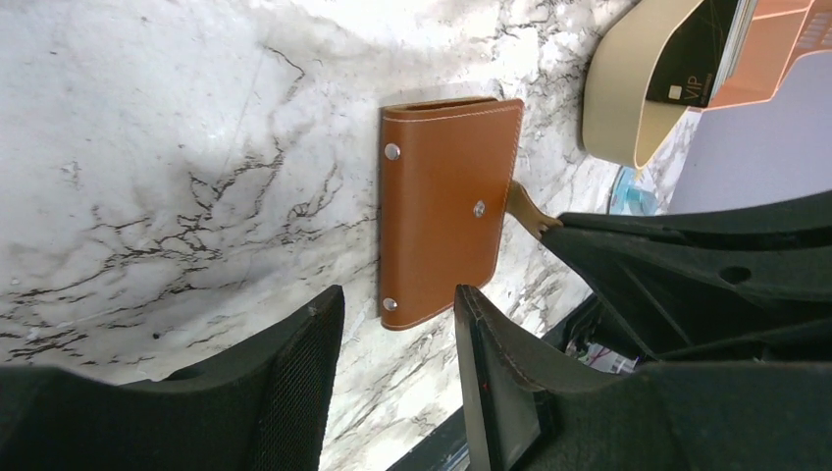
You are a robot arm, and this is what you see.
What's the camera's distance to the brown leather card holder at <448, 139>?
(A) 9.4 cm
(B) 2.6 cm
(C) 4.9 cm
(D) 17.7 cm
D
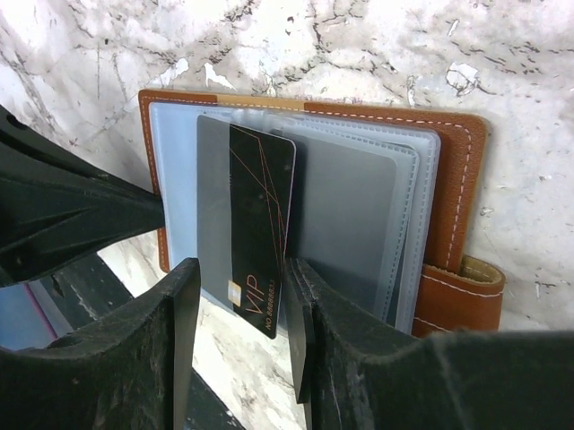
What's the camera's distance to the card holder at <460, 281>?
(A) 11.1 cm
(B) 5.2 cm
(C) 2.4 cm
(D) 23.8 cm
A
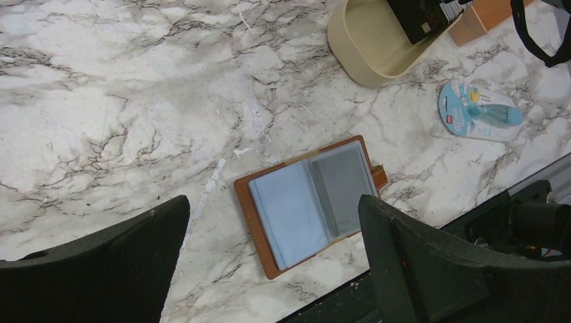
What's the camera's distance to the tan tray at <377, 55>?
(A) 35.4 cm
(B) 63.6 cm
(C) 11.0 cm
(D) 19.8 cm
A
